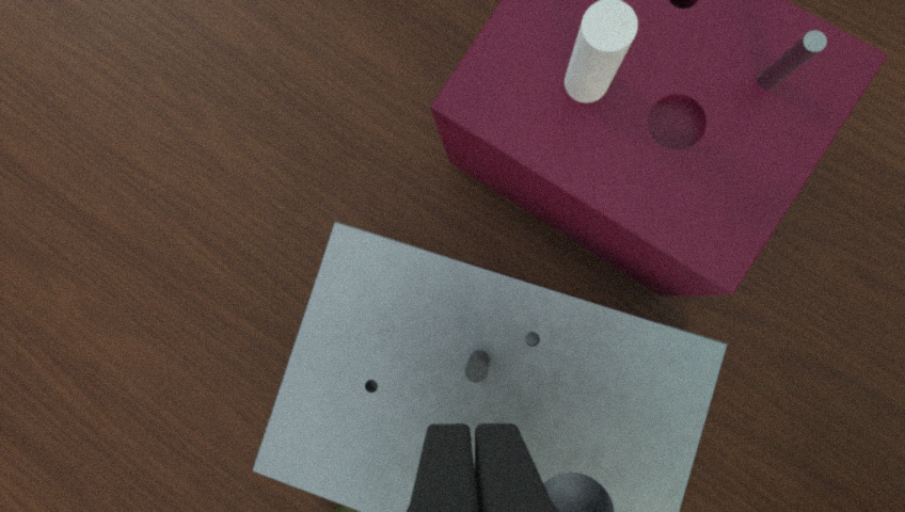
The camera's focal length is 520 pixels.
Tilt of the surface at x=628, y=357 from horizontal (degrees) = 0
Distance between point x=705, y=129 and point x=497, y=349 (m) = 0.09
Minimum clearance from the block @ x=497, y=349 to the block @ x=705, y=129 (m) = 0.01
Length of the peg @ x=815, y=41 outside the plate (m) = 0.02
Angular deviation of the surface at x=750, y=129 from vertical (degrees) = 90
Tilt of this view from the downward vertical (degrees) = 7
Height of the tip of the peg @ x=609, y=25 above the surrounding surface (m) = 0.03
